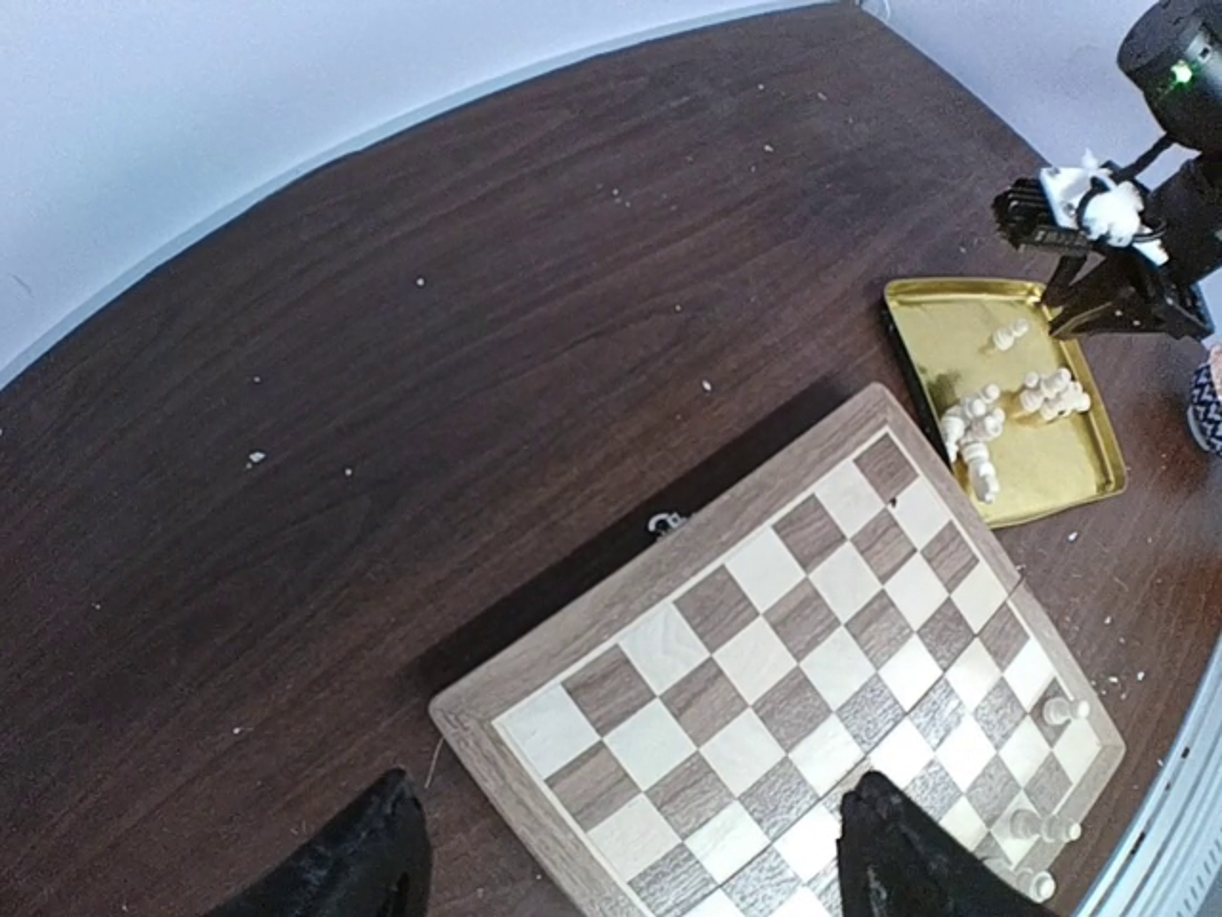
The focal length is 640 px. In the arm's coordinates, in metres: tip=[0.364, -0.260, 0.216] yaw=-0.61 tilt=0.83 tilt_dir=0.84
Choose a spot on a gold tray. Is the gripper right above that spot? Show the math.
Gold tray: at (1058, 467)
Going straight down, the gripper lands at: (578, 763)
Gap right in the picture ≈ 0.325 m
Gap up in the picture ≈ 0.171 m
Picture right, in the arm's axes = (cos(yaw), sin(yaw)) = (cos(-0.61), sin(-0.61)) = (0.820, -0.573)
Picture up, in the arm's axes = (-sin(yaw), cos(yaw)) = (0.573, 0.820)
Move = gap right · picture right + gap up · picture up = 0.325 · (0.820, -0.573) + 0.171 · (0.573, 0.820) = (0.364, -0.046) m
Goal = tip + move = (0.364, -0.260) + (0.364, -0.046) = (0.728, -0.306) m
Length of the move = √(0.364² + (-0.046)²) = 0.367 m
Lined up (within 0.02 m)? 0.367 ≥ 0.02, so no
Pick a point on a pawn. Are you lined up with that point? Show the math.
Pawn: at (1058, 711)
Going straight down, the gripper lands at: (578, 763)
Gap right in the picture ≈ 0.269 m
Gap up in the picture ≈ 0.008 m
Picture right, in the arm's axes = (cos(yaw), sin(yaw)) = (cos(-0.61), sin(-0.61)) = (0.820, -0.573)
Picture up, in the arm's axes = (-sin(yaw), cos(yaw)) = (0.573, 0.820)
Move = gap right · picture right + gap up · picture up = 0.269 · (0.820, -0.573) + 0.008 · (0.573, 0.820) = (0.225, -0.148) m
Goal = tip + move = (0.364, -0.260) + (0.225, -0.148) = (0.589, -0.408) m
Length of the move = √(0.225² + (-0.148)²) = 0.269 m
Lined up (within 0.02 m)? 0.269 ≥ 0.02, so no
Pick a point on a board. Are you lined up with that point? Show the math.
Board: at (833, 629)
Going straight down, the gripper lands at: (578, 763)
Gap right in the picture ≈ 0.119 m
Gap up in the picture ≈ 0.060 m
Picture right, in the arm's axes = (cos(yaw), sin(yaw)) = (cos(-0.61), sin(-0.61)) = (0.820, -0.573)
Picture up, in the arm's axes = (-sin(yaw), cos(yaw)) = (0.573, 0.820)
Move = gap right · picture right + gap up · picture up = 0.119 · (0.820, -0.573) + 0.060 · (0.573, 0.820) = (0.132, -0.019) m
Goal = tip + move = (0.364, -0.260) + (0.132, -0.019) = (0.496, -0.279) m
Length of the move = √(0.132² + (-0.019)²) = 0.133 m
Lined up (within 0.02 m)? 0.133 ≥ 0.02, so no
